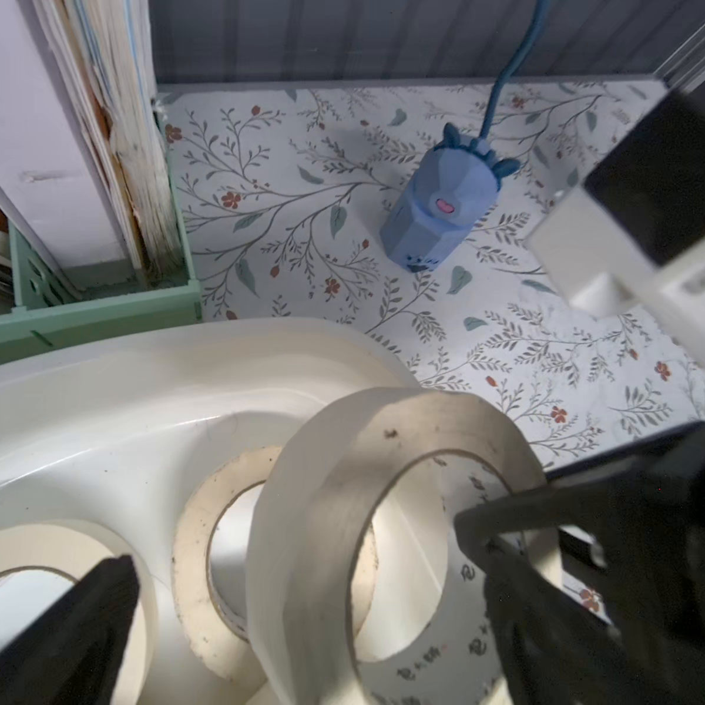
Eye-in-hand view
Which piece, left or right, would the blue toy near (453,189) land in if the picture were sliced top to bottom at a point between the blue toy near (453,189) and the roll near (65,549)?
Right.
Should a gripper that must stay clear of the roll near (65,549) avoid moving left from the blue toy near (453,189), as seen by the camera?
Yes.
